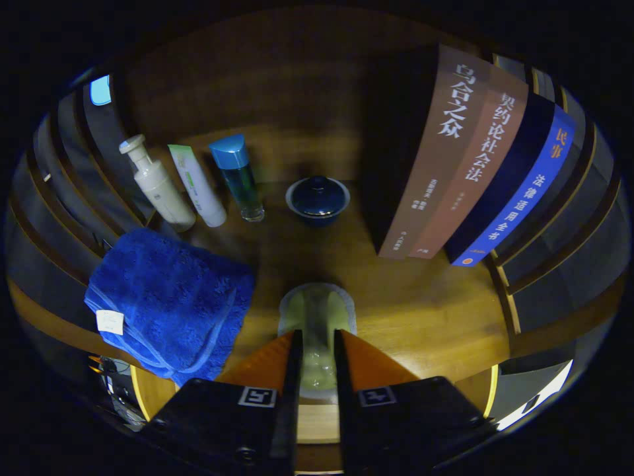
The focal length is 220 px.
Input: the camera and the wooden countertop at [421, 311] less than 9cm apart?
[a] No [b] Yes
Output: a
Input: 10cm: is the folded blue towel at [170, 304] farther than that from the camera?
[a] No [b] Yes
Output: b
Input: 60cm: is the point at [240, 242] farther than that from the camera?
[a] No [b] Yes
Output: a
